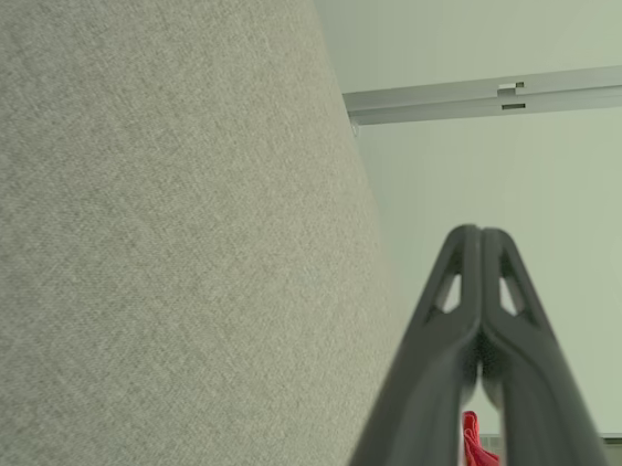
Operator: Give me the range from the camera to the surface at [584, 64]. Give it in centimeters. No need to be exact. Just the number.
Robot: 63
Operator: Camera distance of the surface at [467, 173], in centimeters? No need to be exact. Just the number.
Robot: 81
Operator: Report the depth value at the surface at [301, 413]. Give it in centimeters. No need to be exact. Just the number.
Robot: 32
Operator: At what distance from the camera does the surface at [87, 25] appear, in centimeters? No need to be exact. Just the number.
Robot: 20
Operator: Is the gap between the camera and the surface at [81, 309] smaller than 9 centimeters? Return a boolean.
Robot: false
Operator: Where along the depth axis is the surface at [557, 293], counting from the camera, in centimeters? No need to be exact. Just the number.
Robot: 93
